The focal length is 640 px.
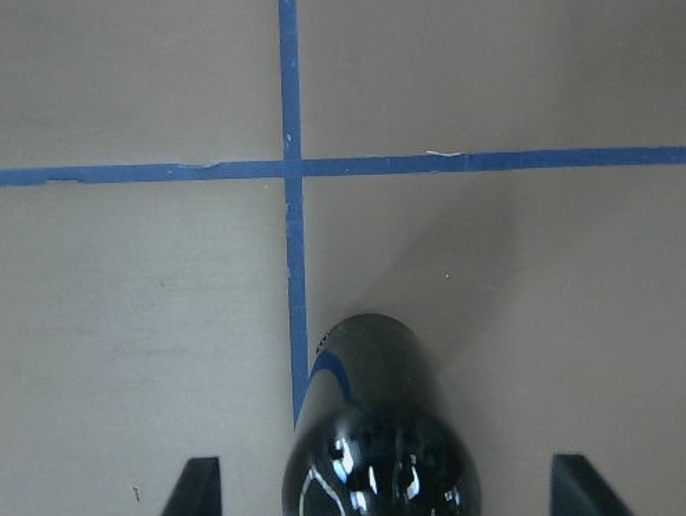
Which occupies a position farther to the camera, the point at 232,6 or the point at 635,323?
the point at 635,323

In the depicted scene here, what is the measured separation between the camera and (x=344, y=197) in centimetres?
36.6

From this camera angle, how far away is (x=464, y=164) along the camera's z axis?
0.363 metres

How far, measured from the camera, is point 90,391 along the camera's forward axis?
1.263 ft

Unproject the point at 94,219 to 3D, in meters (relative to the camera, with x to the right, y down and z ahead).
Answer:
(-0.144, -0.022, 0.370)

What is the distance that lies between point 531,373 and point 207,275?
19.9 cm

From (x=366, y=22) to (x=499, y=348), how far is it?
0.201 m

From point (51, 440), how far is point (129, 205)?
15.2 centimetres

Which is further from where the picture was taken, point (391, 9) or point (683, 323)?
point (683, 323)

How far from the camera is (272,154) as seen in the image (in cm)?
36.3

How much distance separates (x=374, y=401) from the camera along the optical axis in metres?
0.236

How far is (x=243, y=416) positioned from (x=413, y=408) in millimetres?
179

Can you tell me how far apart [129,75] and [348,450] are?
25.0 cm

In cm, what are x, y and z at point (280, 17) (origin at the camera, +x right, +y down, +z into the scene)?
(-3.5, -13.3, 35.2)

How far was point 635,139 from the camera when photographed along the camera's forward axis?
1.180 feet

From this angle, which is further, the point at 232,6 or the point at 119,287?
the point at 119,287

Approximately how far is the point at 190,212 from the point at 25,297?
4.39 inches

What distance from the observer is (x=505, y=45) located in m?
0.353

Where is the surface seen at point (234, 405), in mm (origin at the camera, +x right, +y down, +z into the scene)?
(-65, 88, 385)

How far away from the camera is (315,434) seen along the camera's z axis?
0.228 m

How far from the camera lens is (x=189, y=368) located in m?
0.382
